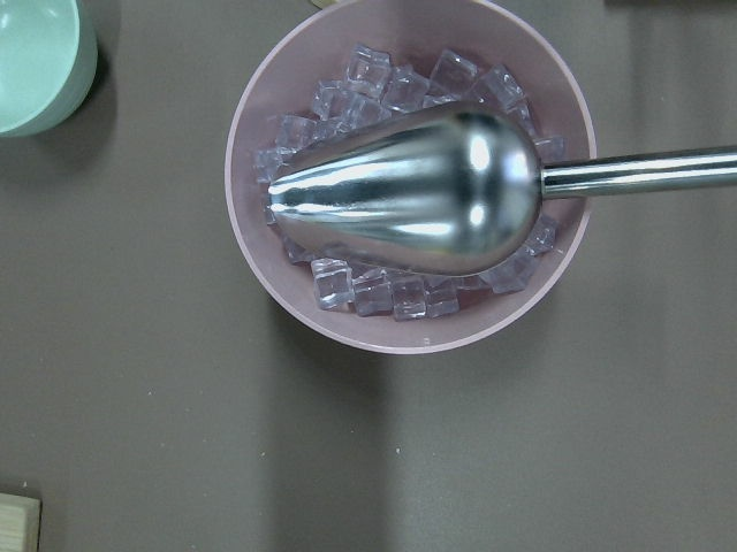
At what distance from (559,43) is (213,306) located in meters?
0.312

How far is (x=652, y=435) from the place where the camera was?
0.358 metres

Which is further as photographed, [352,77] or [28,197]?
[28,197]

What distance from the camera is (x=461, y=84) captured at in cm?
32.5

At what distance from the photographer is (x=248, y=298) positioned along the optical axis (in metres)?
0.394

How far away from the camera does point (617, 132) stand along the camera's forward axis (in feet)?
1.204

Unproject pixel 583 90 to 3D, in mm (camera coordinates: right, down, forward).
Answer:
(149, -128, 371)

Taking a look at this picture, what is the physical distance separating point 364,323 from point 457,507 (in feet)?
0.513

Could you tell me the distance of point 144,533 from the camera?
39.6cm

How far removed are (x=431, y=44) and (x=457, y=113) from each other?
77 millimetres

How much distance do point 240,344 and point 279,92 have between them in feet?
0.599

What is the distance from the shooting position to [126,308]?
15.91 inches

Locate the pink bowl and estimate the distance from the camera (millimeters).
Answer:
(415, 340), 296 millimeters

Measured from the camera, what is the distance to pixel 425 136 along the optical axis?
27.5 centimetres

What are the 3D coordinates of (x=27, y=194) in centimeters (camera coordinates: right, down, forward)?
(-26.9, -6.2, 41.7)

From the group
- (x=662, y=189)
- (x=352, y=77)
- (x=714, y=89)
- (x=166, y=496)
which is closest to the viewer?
(x=662, y=189)

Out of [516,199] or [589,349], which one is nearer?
[516,199]

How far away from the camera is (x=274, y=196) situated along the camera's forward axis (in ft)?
0.994
